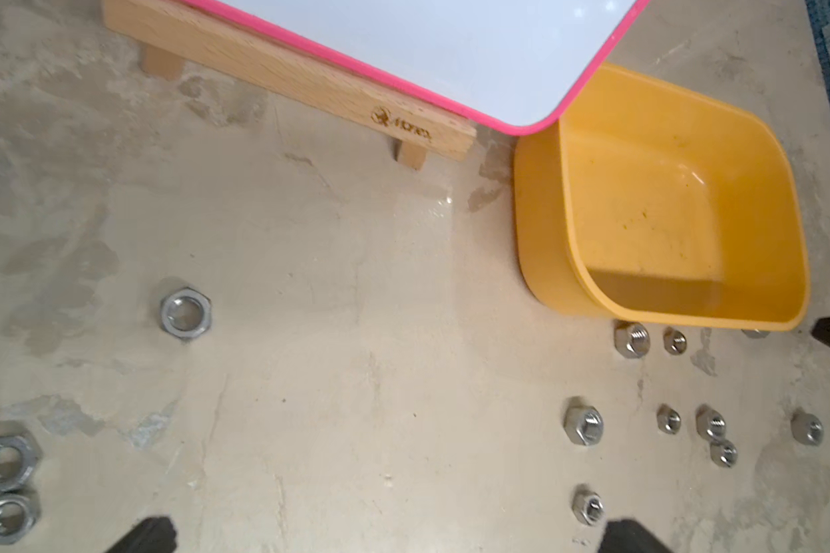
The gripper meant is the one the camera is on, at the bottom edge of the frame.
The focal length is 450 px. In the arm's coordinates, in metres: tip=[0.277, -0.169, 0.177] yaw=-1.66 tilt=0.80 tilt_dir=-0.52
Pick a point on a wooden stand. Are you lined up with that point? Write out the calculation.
Wooden stand: at (176, 30)
Going straight down, the gripper lands at: (275, 457)
Gap right in the image ≈ -0.063 m
Gap up in the image ≈ 0.182 m
Image right, in the arm's axes = (cos(yaw), sin(yaw)) = (cos(-1.66), sin(-1.66)) = (-0.089, -0.996)
Image up, in the arm's axes = (-sin(yaw), cos(yaw)) = (0.996, -0.089)
Move = gap right × image right + gap up × image up = -0.063 × (-0.089, -0.996) + 0.182 × (0.996, -0.089) = (0.187, 0.047) m
Target = tip + move = (0.277, -0.169) + (0.187, 0.047) = (0.464, -0.122) m
Distance to move = √(0.187² + 0.047²) = 0.193 m
Lined up (within 0.02 m)? 0.193 ≥ 0.02, so no
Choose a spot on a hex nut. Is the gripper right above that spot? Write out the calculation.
Hex nut: at (3, 463)
Going straight down, the gripper lands at: (275, 457)
Gap right in the image ≈ -0.118 m
Gap up in the image ≈ 0.004 m
Image right, in the arm's axes = (cos(yaw), sin(yaw)) = (cos(-1.66), sin(-1.66)) = (-0.089, -0.996)
Image up, in the arm's axes = (-sin(yaw), cos(yaw)) = (0.996, -0.089)
Move = gap right × image right + gap up × image up = -0.118 × (-0.089, -0.996) + 0.004 × (0.996, -0.089) = (0.014, 0.117) m
Target = tip + move = (0.277, -0.169) + (0.014, 0.117) = (0.291, -0.052) m
Distance to move = √(0.014² + 0.117²) = 0.118 m
Lined up (within 0.02 m)? 0.118 ≥ 0.02, so no
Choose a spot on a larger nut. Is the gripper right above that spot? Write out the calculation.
Larger nut: at (8, 519)
Going straight down, the gripper lands at: (275, 457)
Gap right in the image ≈ -0.113 m
Gap up in the image ≈ -0.018 m
Image right, in the arm's axes = (cos(yaw), sin(yaw)) = (cos(-1.66), sin(-1.66)) = (-0.089, -0.996)
Image up, in the arm's axes = (-sin(yaw), cos(yaw)) = (0.996, -0.089)
Move = gap right × image right + gap up × image up = -0.113 × (-0.089, -0.996) + (-0.018) × (0.996, -0.089) = (-0.008, 0.114) m
Target = tip + move = (0.277, -0.169) + (-0.008, 0.114) = (0.269, -0.055) m
Distance to move = √((-0.008)² + 0.114²) = 0.114 m
Lined up (within 0.02 m)? 0.114 ≥ 0.02, so no
